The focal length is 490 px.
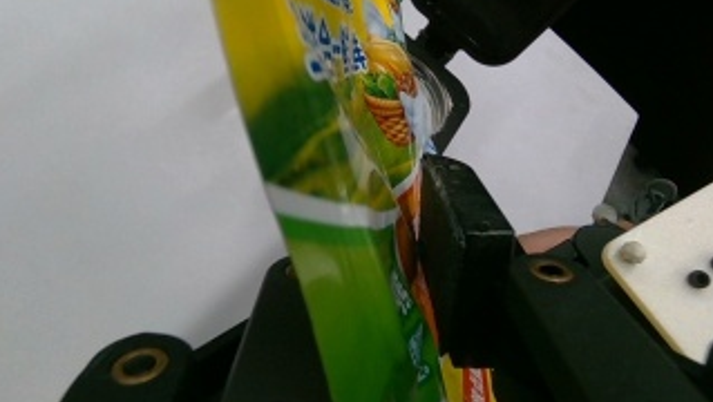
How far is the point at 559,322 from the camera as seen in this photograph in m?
0.06

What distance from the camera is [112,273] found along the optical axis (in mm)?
234

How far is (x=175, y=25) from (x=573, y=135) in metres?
0.33

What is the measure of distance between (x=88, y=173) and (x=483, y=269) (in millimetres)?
233

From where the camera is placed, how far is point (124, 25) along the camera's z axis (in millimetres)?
286

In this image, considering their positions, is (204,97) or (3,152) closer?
(3,152)

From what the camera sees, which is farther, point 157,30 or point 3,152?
point 157,30

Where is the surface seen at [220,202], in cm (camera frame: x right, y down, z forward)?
(-7.6, 0.1, 27.1)

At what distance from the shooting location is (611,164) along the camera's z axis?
434mm

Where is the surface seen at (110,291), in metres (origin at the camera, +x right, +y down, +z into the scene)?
(-0.118, 0.043, 0.231)

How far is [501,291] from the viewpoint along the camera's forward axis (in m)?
0.08

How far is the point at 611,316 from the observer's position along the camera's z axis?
66 millimetres

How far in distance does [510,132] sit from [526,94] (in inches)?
1.99

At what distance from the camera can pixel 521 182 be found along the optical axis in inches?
14.88

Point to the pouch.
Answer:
(345,257)

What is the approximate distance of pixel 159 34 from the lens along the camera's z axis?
29.3 centimetres

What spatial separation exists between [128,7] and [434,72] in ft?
0.62
